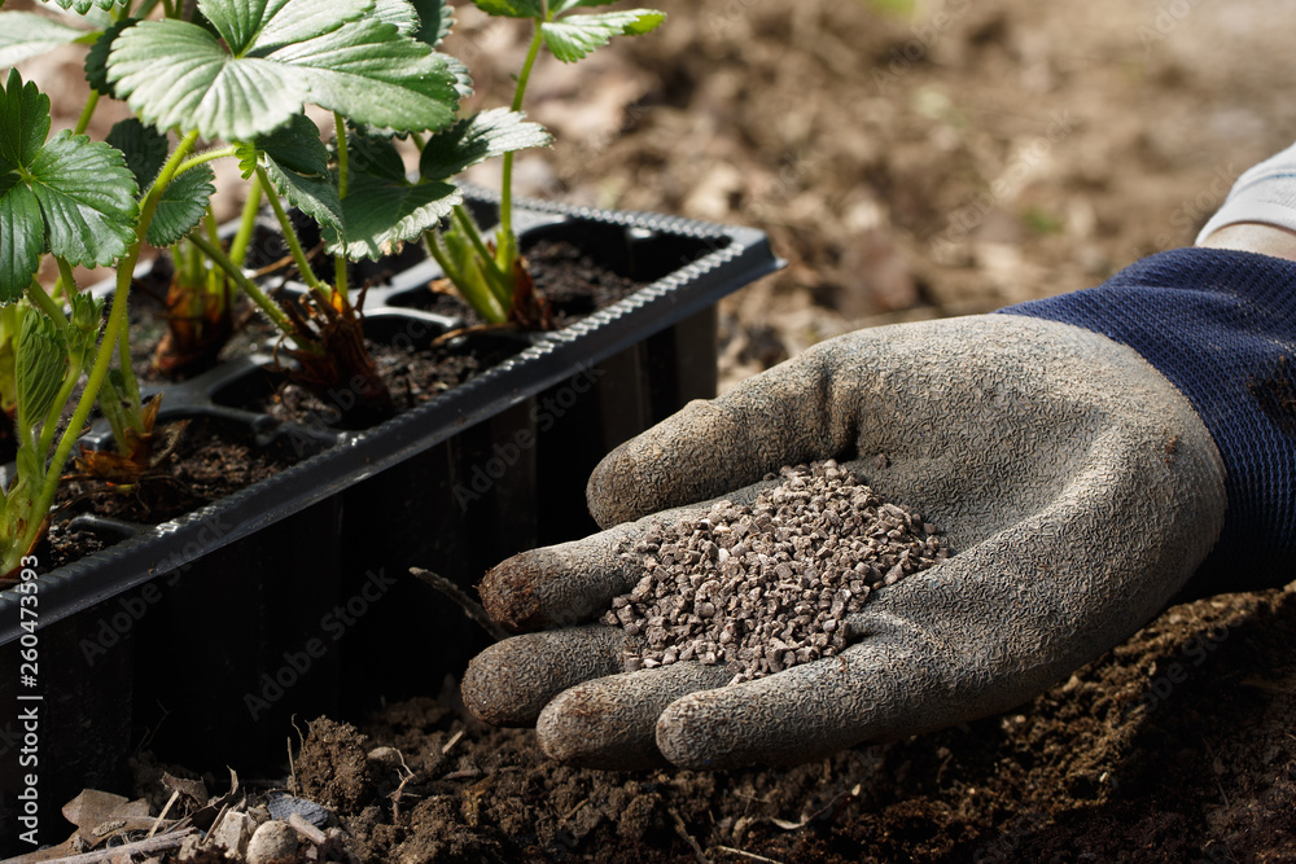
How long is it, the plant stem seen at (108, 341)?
9.6 cm

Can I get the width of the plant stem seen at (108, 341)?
0.3 cm

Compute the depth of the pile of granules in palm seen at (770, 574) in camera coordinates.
37.2 cm

